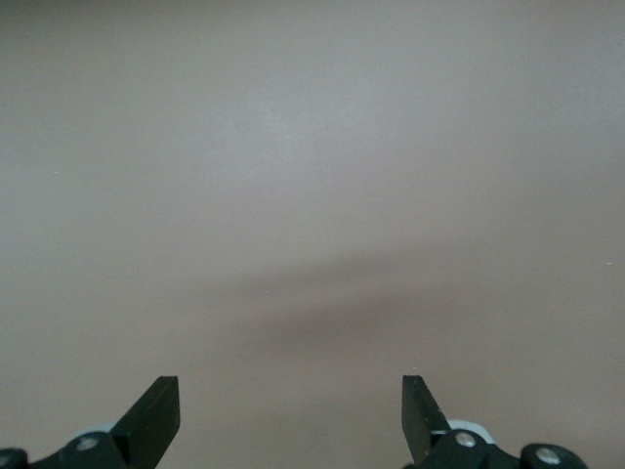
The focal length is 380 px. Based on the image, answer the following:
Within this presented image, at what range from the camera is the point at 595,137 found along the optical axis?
21.73 inches

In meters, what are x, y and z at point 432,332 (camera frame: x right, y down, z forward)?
(0.182, 0.146, 0.589)

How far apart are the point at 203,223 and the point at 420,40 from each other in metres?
0.405

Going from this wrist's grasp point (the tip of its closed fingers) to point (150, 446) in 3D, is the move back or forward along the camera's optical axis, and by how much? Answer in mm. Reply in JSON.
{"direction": "back", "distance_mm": 39}

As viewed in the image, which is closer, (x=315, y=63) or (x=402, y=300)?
(x=315, y=63)

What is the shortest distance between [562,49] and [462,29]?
0.480 feet

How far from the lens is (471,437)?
0.101m

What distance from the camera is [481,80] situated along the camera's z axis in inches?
21.18

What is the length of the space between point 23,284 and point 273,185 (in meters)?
0.408

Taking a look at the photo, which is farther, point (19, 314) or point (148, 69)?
point (19, 314)

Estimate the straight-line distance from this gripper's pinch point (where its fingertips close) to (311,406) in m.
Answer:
0.484

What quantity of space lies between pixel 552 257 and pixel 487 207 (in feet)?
0.428

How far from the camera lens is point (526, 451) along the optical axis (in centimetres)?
9.7

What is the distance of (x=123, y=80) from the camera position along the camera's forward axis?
1.734 feet

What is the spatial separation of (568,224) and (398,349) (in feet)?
1.053

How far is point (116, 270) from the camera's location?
0.566 meters

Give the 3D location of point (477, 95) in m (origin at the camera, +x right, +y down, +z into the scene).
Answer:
(0.232, -0.206, 0.541)

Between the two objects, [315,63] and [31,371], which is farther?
[31,371]

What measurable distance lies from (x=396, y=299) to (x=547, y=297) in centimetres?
23.6

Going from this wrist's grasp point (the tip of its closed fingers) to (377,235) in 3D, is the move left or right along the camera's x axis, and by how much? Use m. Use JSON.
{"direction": "right", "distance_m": 0.103}

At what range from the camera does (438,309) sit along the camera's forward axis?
1.917ft

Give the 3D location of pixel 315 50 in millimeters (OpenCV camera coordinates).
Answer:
(1, -264, 528)

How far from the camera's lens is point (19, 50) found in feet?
1.708

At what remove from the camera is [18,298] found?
0.569 m

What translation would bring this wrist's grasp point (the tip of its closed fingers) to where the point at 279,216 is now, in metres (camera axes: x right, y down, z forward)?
(-0.042, -0.095, 0.395)
